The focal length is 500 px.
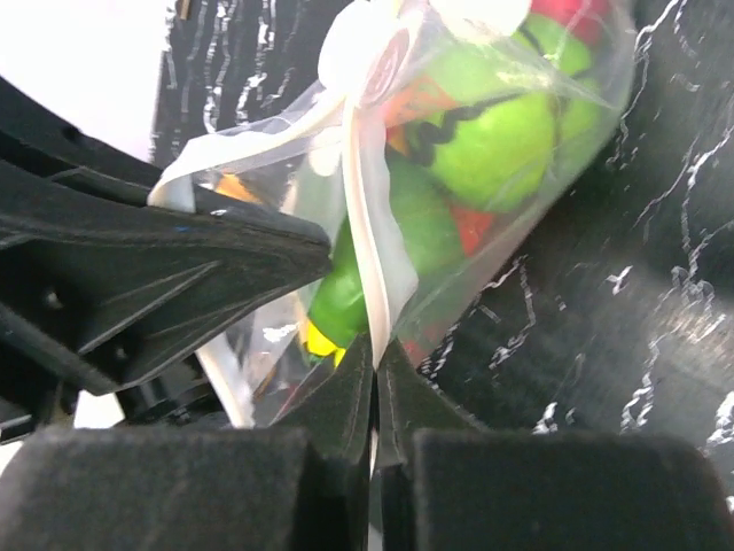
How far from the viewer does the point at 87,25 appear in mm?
503

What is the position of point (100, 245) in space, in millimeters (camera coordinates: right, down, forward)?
(-68, -8, 128)

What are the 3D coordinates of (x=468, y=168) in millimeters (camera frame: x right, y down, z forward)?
(37, -39, 181)

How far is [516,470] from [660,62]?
0.276m

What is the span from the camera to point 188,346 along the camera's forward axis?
16.5 centimetres

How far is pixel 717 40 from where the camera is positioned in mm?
226

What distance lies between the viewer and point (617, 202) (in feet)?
0.860

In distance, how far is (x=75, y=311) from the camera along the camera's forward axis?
14.6cm

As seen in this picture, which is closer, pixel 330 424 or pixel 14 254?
pixel 330 424

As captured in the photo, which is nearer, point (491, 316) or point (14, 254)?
point (14, 254)

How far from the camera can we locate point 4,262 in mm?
126

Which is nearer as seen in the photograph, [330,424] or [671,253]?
[330,424]

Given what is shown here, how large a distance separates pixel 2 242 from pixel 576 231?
26.0cm

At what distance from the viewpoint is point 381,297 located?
0.120 meters

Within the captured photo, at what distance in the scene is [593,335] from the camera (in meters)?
0.279

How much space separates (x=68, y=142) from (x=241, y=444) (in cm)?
13.5

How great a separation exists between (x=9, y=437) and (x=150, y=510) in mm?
144
